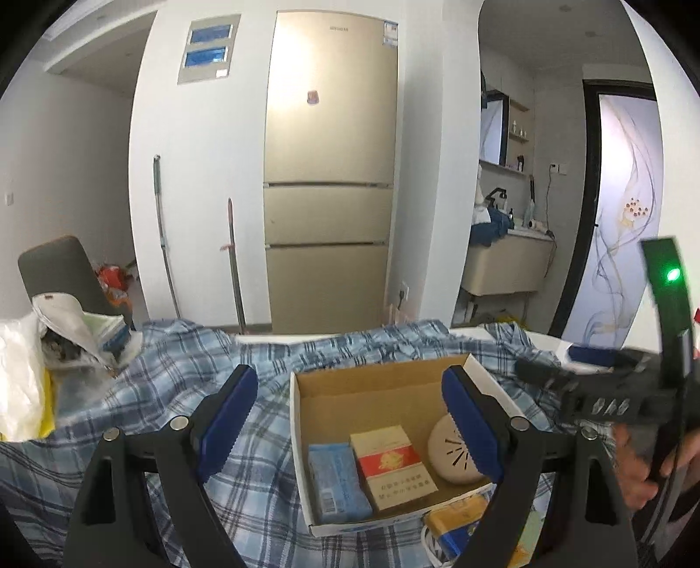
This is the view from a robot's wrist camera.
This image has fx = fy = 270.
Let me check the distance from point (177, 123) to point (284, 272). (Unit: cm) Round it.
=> 113
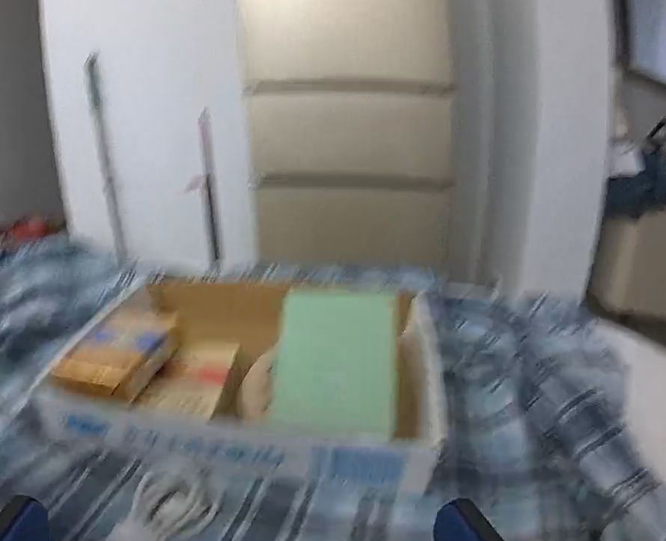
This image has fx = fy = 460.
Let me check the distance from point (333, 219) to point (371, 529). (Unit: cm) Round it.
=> 103
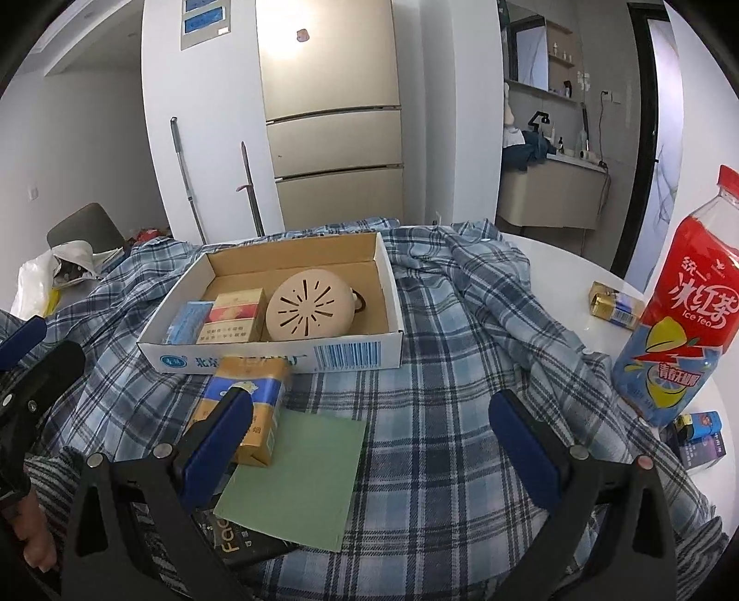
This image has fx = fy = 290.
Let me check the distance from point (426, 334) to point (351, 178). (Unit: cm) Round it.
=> 96
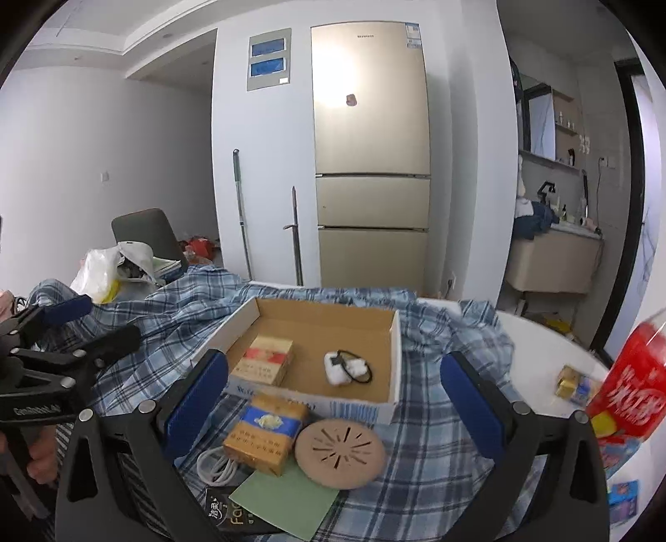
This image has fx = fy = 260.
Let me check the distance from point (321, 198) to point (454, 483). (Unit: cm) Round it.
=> 114
